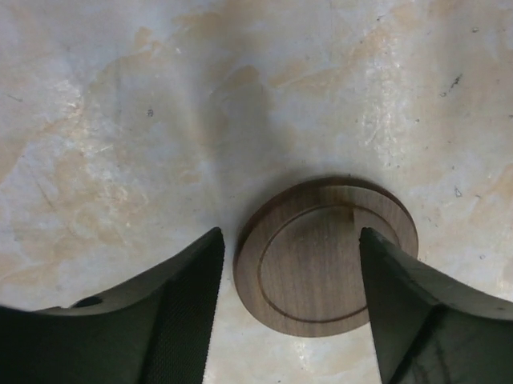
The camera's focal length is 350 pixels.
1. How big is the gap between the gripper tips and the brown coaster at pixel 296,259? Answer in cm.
Approx. 1.9 cm.
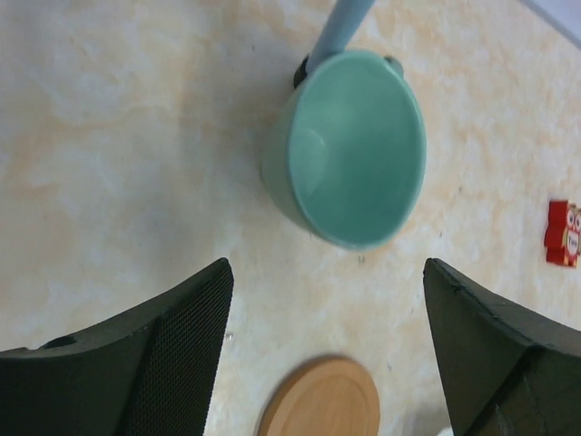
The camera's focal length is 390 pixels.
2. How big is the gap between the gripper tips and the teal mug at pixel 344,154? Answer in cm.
Approx. 9.8 cm.
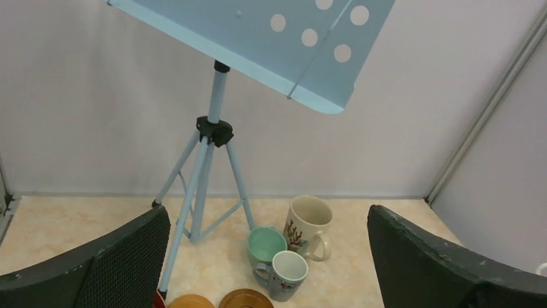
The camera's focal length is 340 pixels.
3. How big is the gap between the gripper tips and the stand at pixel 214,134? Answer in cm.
Approx. 41.6 cm.
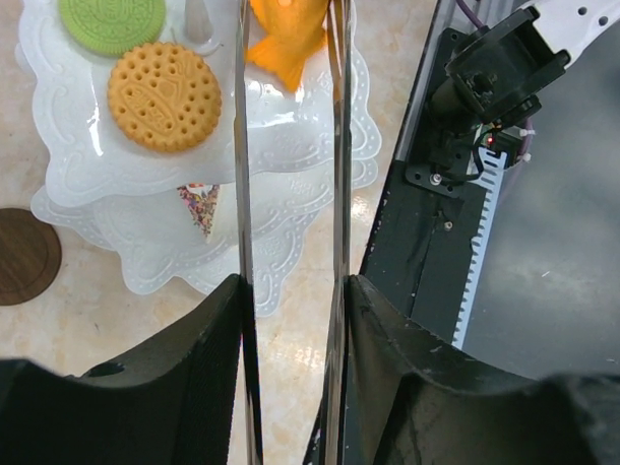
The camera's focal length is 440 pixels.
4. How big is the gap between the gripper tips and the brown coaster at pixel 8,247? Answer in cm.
Approx. 36.8 cm.
